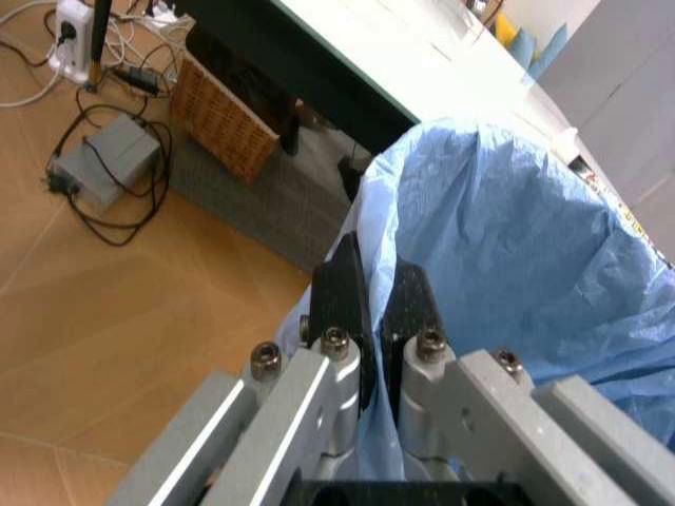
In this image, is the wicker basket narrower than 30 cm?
yes
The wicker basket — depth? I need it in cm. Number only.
96.3
